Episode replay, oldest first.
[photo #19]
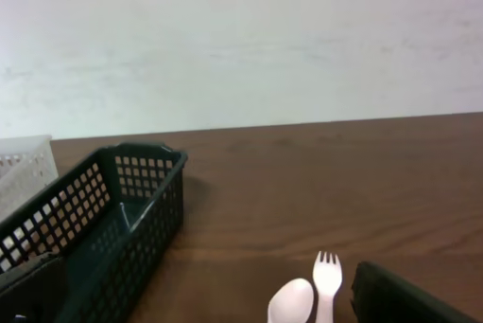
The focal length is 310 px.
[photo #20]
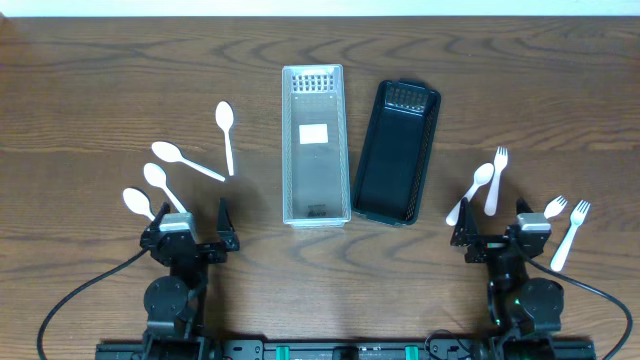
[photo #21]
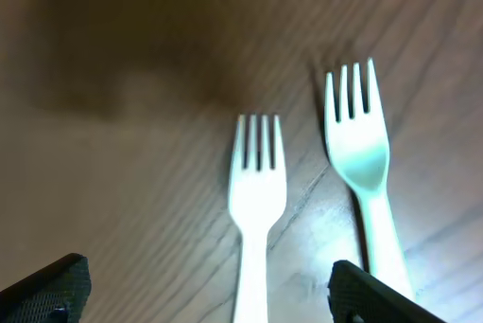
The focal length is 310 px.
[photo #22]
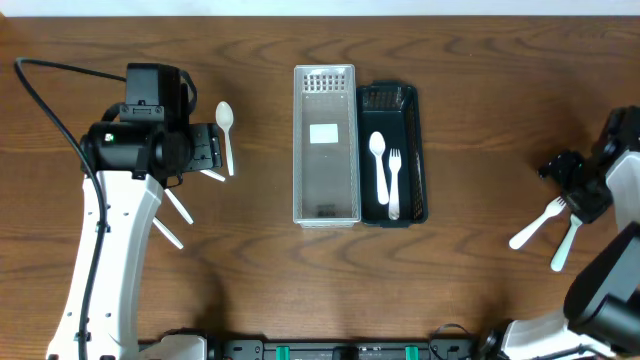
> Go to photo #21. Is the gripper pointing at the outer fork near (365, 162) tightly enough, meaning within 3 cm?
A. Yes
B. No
B
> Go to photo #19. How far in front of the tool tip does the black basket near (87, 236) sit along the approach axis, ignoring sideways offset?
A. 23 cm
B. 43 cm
A
